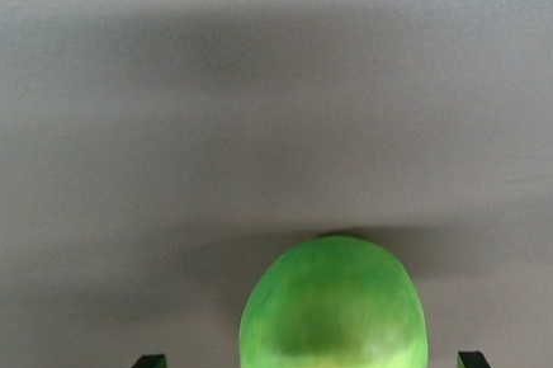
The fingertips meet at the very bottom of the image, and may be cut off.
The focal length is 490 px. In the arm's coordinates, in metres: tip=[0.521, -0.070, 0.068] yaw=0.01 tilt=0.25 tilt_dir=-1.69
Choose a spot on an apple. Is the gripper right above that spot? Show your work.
Apple: at (332, 336)
Where the gripper would land: (317, 321)
Offset right in the picture ≈ 0.006 m
Offset up in the picture ≈ -0.005 m
Picture right, in the arm's axes = (cos(yaw), sin(yaw)) = (cos(0.01), sin(0.01)) = (1.000, 0.010)
Picture up, in the arm's axes = (-sin(yaw), cos(yaw)) = (-0.010, 1.000)
Move = offset right · picture right + offset up · picture up = 0.006 · (1.000, 0.010) + (-0.005) · (-0.010, 1.000) = (0.006, -0.005) m
Goal = tip + move = (0.521, -0.070) + (0.006, -0.005) = (0.527, -0.075) m
Distance to move = √(0.006² + (-0.005)²) = 0.008 m
Lined up (within 0.02 m)? 0.008 < 0.02, so yes
